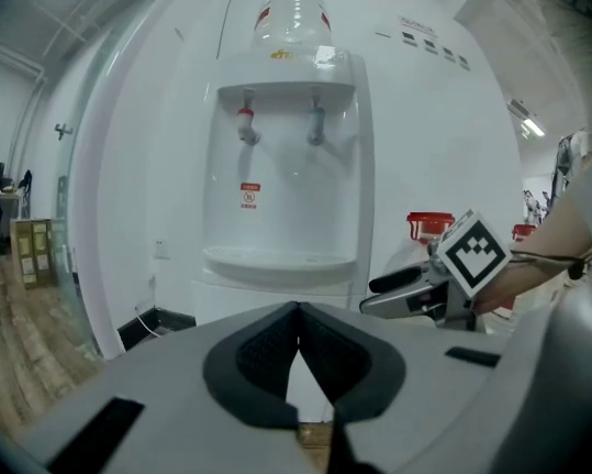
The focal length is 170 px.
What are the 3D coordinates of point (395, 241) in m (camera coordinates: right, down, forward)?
(0.311, 0.018, 0.476)

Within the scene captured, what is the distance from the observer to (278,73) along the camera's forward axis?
0.676ft

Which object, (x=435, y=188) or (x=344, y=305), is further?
(x=435, y=188)

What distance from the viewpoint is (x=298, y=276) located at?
0.235 meters

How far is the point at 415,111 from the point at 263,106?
2.075ft

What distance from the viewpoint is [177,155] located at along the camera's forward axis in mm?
493

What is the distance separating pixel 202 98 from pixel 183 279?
71.3cm

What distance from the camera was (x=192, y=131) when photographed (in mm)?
480

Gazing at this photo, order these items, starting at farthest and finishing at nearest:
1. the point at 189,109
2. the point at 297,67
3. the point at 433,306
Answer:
the point at 189,109 > the point at 297,67 > the point at 433,306

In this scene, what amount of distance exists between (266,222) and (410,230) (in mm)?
460

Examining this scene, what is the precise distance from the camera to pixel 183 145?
48.8 cm

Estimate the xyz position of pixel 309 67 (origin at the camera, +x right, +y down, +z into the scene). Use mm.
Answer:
(25, -290, 203)

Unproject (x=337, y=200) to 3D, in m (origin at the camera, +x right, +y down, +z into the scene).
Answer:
(0.068, -0.058, 0.258)

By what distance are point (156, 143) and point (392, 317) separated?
0.885 m

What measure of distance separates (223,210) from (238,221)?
1.27 inches

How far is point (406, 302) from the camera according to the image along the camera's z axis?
173 mm

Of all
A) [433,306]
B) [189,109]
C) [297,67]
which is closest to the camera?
[433,306]

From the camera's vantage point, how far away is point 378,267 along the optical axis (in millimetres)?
488

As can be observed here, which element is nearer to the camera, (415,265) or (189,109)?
(415,265)

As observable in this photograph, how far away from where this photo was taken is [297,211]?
266 millimetres

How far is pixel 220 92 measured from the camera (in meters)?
0.218

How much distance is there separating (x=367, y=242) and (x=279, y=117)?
0.258 meters

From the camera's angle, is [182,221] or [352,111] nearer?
[352,111]
